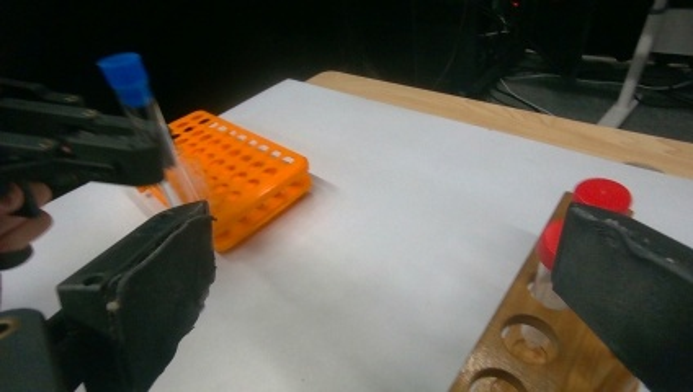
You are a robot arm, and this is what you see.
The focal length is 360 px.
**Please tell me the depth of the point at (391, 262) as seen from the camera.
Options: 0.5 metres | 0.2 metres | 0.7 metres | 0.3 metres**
0.3 metres

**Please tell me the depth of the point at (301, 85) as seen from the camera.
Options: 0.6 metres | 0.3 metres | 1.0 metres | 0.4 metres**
0.6 metres

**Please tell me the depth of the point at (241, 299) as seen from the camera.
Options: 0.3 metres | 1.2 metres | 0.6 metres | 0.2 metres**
0.3 metres

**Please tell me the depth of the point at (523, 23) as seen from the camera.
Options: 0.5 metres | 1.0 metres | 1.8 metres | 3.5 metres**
1.8 metres

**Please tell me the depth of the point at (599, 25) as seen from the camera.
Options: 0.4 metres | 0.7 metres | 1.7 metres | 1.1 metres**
1.7 metres

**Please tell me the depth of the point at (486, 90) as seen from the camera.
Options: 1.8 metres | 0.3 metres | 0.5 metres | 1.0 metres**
1.8 metres

